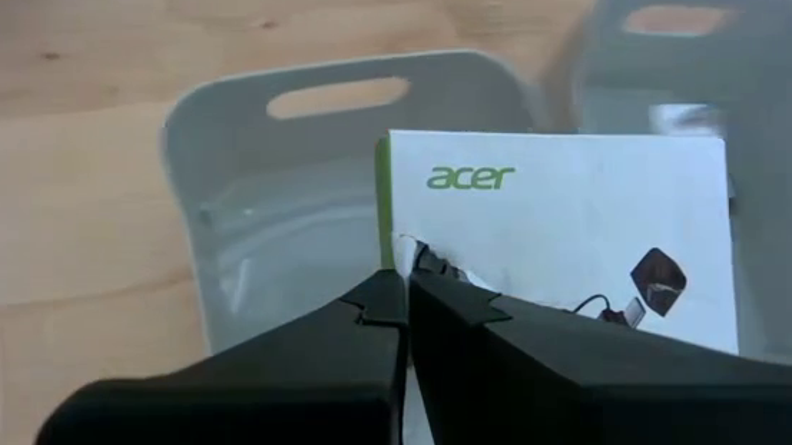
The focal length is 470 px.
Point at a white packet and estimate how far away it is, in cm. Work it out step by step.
Location: (566, 231)
Edges: (392, 240), (731, 244)
Apparent span = √((731 − 392)² + (244 − 240)²) = 339 px
Actual span ≈ 7.9 cm
Distance from the camera = focal length × actual span / apparent span = 470 × 7.9 / 339 = 11.0 cm
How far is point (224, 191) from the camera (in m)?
0.225
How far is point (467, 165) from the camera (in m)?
0.110
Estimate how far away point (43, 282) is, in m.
0.204
